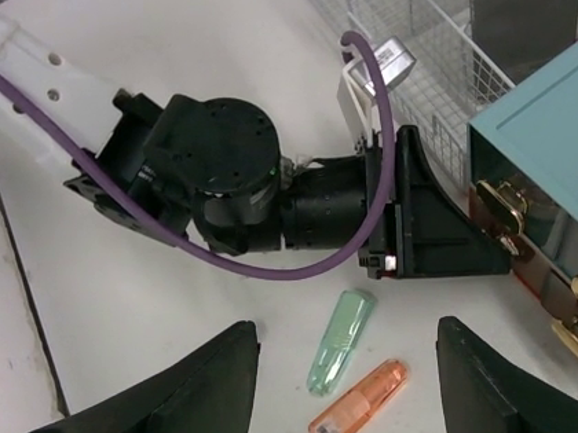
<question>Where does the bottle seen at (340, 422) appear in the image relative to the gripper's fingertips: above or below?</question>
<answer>Below</answer>
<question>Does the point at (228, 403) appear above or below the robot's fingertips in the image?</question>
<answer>Below</answer>
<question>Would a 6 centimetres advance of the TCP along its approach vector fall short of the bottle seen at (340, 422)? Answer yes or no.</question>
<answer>Yes</answer>
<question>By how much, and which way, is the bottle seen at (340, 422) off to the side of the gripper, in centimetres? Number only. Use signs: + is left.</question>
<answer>+1.3</answer>
